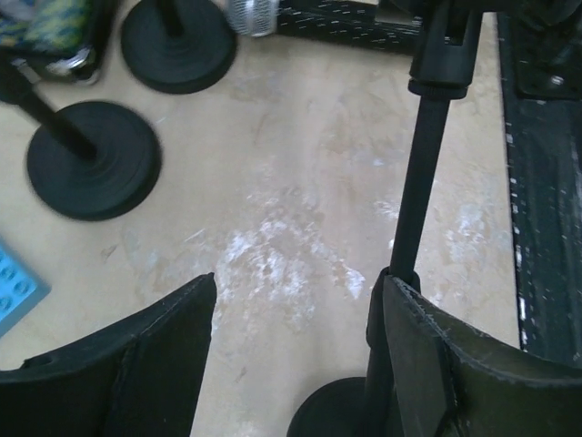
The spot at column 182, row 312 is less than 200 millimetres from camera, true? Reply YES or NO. YES
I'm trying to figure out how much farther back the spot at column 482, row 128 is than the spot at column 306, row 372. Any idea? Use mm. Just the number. 59
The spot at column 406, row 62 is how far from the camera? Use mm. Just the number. 386
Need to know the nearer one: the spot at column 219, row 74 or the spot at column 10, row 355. spot at column 10, row 355
